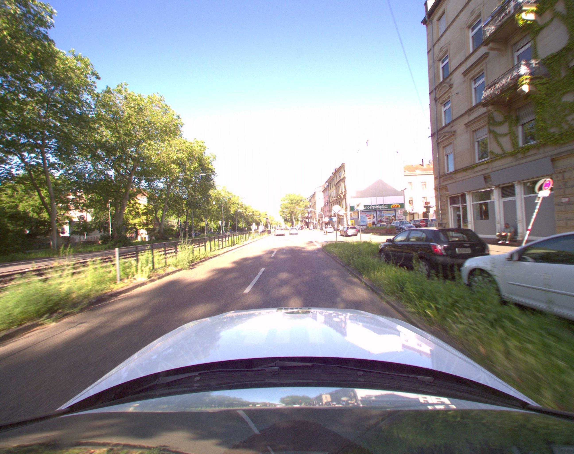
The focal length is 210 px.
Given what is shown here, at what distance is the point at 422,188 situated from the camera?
48.7 m

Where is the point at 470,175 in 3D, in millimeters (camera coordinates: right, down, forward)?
(11750, -3279, 14106)

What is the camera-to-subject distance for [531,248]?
3.42m

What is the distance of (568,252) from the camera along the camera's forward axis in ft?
9.75

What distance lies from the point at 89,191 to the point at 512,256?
103ft

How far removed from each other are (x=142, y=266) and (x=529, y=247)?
29.3ft

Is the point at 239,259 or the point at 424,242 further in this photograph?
the point at 239,259

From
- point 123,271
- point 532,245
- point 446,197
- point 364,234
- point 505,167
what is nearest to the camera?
point 532,245

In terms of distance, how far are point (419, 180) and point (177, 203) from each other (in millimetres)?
51828

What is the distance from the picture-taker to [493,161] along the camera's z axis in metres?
12.5

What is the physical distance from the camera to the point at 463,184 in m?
14.6

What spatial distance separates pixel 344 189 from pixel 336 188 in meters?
7.43

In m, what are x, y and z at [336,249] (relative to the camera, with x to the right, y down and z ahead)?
(2.19, 1.14, 10.46)

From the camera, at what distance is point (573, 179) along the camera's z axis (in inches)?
357

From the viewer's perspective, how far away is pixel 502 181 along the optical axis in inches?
472

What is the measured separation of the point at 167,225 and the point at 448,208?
274 ft

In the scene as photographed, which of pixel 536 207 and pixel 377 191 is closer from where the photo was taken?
pixel 536 207

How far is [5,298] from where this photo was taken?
3.40m

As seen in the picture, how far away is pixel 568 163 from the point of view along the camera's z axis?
30.1 feet

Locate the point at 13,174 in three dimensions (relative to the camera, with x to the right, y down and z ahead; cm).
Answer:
(-2643, -477, 2044)

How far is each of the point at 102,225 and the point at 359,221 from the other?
2713 inches

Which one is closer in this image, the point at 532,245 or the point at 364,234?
the point at 532,245

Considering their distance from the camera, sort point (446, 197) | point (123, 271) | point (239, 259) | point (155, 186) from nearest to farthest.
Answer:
point (123, 271) → point (239, 259) → point (446, 197) → point (155, 186)
